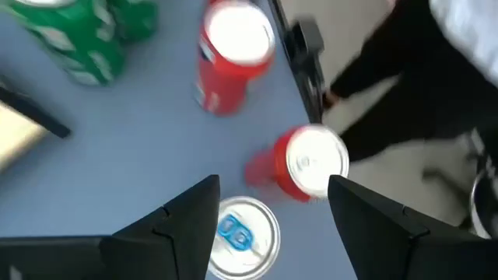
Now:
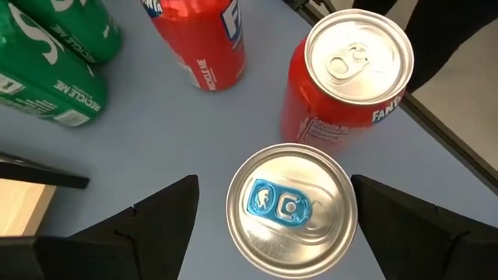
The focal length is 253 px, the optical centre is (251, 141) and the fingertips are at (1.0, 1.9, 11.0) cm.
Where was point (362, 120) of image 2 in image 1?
[301, 198]
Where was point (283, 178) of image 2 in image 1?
[244, 218]
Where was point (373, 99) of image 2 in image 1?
[312, 191]
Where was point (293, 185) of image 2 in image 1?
[247, 225]
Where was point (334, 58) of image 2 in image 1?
[303, 155]
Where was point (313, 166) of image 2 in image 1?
[263, 220]
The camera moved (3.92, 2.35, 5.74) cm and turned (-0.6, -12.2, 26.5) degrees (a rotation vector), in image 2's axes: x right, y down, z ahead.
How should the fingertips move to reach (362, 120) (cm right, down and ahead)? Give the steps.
Match in image 1: (301, 198)
Lens distortion: small
With the camera's turn undone = (301, 198) rotated by (0.6, 12.2, -26.5) degrees = (380, 156)
Shift in y = 156 - 120 = 36 px
Pixels from centre = 156 - 141 = 15 px
Depth = (focal length * move down - pixels from centre * move ahead) / shift = (253 * 2.35 - 15 * 5.74) / 36 = (594.55 - 86.1) / 36 = 508.45 / 36 = 14.1 cm
Right of the camera = (x - centre x) * depth / focal length = (362 - 251) * 14.1 / 253 = 6.2 cm
Down from the camera = (y - centre y) * depth / focal length = (120 - 141) * 14.1 / 253 = -1.2 cm
Offset = (right, down, depth) - fingertips = (6.2, -1.2, 14.1) - (1.0, 1.9, 11.0) = (5.2, -3.1, 3.1) cm
Between the fingers? no
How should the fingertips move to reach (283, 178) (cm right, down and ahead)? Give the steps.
Match in image 1: (244, 218)
Lens distortion: small
With the camera's turn undone = (244, 218) rotated by (0.6, 12.2, -26.5) degrees = (332, 200)
Shift in x = 332 - 283 = 49 px
Pixels from centre = 332 - 251 = 81 px
Depth = (focal length * move right - pixels from centre * move ahead) / shift = (253 * 3.92 - 81 * 5.74) / 49 = (991.76 - 464.94) / 49 = 526.82 / 49 = 10.8 cm
Right of the camera = (x - centre x) * depth / focal length = (283 - 251) * 10.8 / 253 = 1.4 cm
Down from the camera = (y - centre y) * depth / focal length = (178 - 141) * 10.8 / 253 = 1.6 cm
Offset = (right, down, depth) - fingertips = (1.4, 1.6, 10.8) - (1.0, 1.9, 11.0) = (0.4, -0.3, -0.2) cm
Between the fingers? yes
